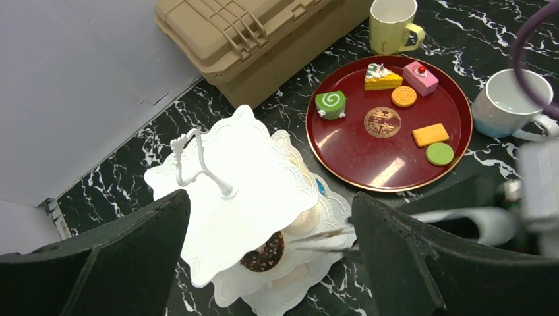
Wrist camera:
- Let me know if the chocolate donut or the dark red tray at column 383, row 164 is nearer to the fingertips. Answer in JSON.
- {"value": "chocolate donut"}
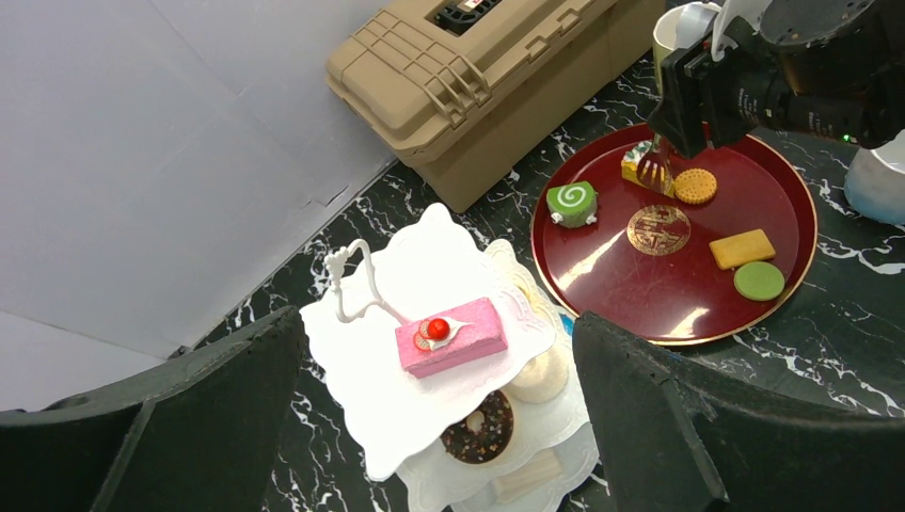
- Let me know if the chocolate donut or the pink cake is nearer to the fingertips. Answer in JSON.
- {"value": "pink cake"}
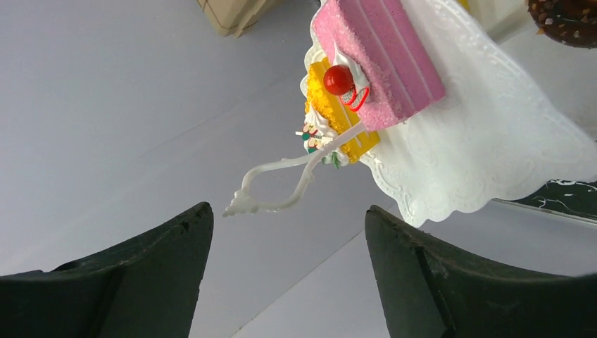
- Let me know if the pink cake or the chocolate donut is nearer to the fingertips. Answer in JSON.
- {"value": "pink cake"}
